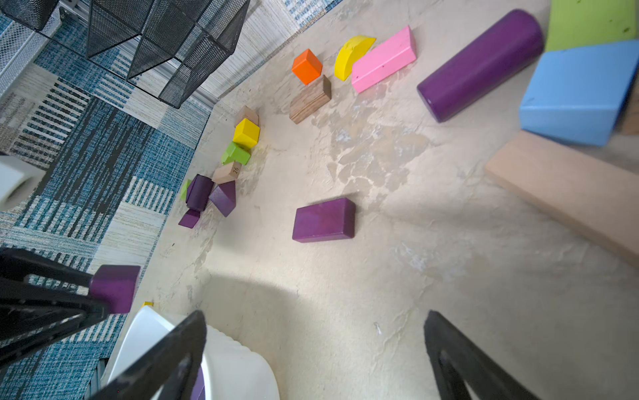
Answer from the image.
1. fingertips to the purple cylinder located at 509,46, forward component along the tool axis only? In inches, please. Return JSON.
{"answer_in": 3}
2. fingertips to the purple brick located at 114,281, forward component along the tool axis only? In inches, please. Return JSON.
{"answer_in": 3}
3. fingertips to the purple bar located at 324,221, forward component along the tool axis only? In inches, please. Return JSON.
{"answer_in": 4}
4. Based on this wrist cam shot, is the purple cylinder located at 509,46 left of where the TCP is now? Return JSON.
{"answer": false}
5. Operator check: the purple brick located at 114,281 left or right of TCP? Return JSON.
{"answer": "left"}
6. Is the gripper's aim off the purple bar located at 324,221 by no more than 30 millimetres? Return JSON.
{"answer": true}
